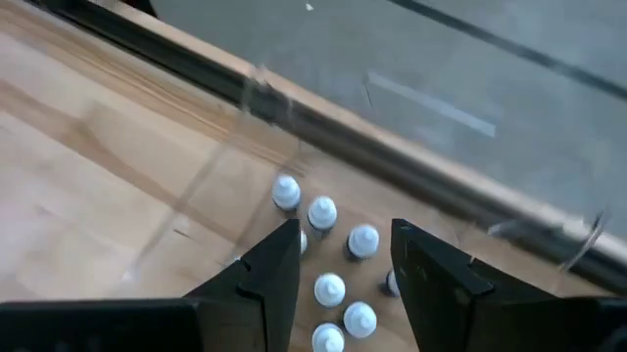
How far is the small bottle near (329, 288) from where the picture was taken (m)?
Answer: about 0.179 metres
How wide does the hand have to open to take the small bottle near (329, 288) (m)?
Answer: about 0.017 metres
